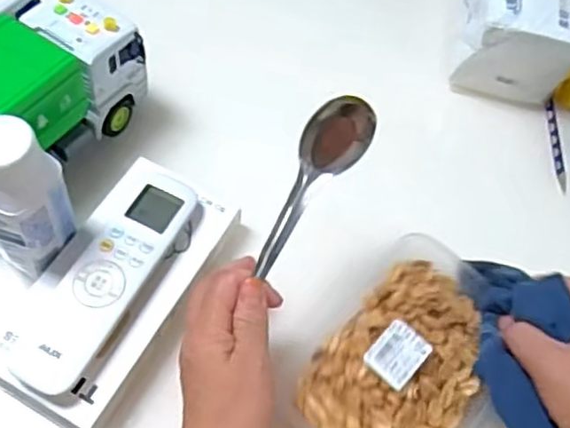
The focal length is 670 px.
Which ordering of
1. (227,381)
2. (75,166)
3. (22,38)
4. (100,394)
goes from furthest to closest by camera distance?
(75,166)
(22,38)
(100,394)
(227,381)

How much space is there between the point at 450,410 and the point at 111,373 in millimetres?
217

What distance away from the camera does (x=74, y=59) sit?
461mm

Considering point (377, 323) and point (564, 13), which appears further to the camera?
point (564, 13)

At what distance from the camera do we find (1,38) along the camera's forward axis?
0.459 m

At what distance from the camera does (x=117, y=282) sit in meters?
0.434

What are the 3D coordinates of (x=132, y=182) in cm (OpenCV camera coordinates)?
(-11.4, -2.3, 48.9)

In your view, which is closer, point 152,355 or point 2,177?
point 2,177

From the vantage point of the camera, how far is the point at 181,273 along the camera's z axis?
1.522ft

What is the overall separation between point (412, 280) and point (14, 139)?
28.0 centimetres

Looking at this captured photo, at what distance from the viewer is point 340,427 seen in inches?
16.26

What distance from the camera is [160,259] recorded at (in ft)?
1.485

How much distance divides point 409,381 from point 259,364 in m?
0.111

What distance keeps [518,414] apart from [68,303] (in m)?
0.284

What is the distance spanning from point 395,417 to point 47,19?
0.373 m

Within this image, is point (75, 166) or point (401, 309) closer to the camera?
point (401, 309)

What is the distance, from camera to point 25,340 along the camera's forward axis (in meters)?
0.409

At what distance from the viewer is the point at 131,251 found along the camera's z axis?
448mm

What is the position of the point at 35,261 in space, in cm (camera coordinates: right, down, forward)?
(-17.2, 3.3, 44.8)

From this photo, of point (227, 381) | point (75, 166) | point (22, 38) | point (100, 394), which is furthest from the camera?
point (75, 166)

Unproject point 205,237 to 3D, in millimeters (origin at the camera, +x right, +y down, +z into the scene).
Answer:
(-58, 17, 482)

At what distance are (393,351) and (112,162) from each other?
10.95 inches

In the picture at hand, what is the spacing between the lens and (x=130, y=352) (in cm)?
43.0
